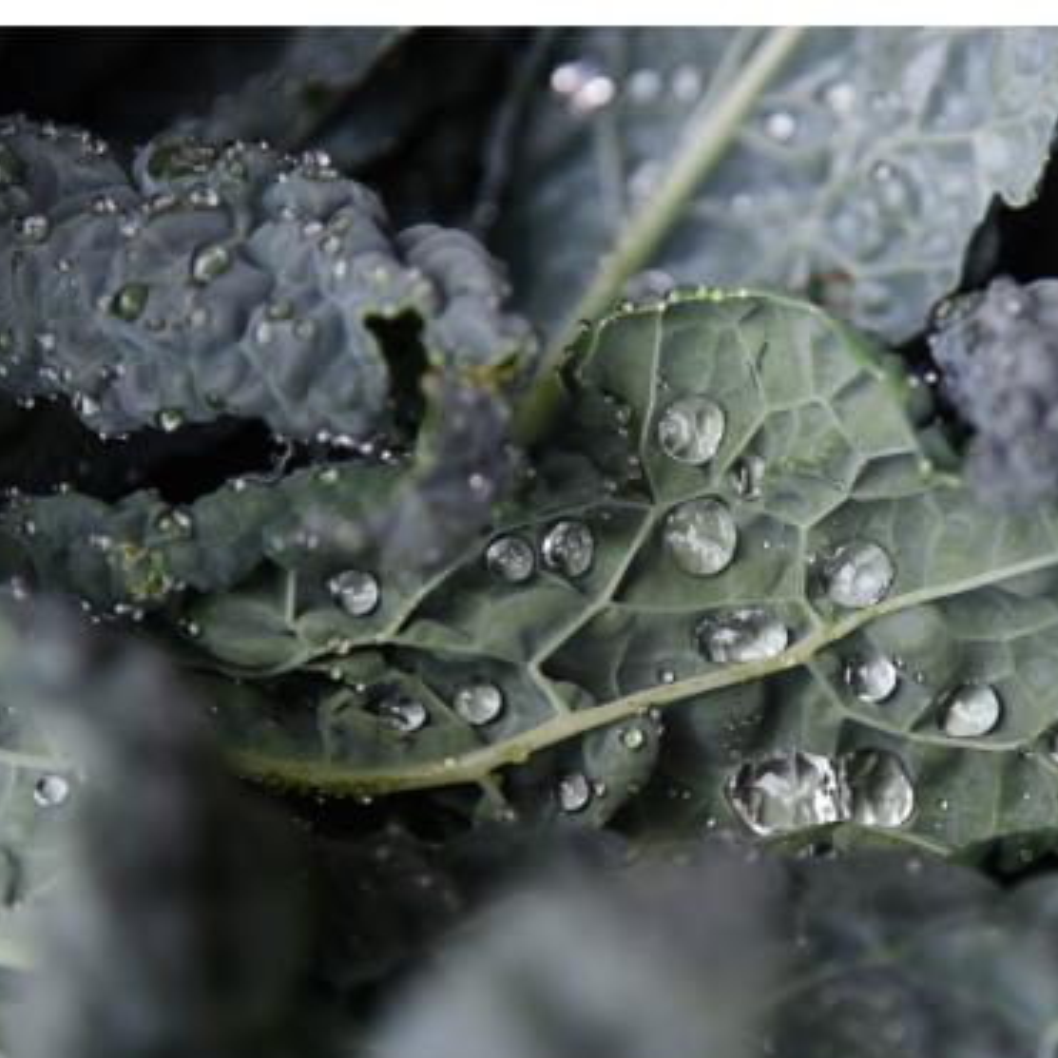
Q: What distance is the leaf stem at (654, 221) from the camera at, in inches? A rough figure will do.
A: About 11 in.
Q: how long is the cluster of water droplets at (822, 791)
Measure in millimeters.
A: 14 mm.
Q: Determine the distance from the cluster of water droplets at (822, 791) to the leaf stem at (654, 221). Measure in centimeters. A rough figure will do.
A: That's roughly 6 cm.
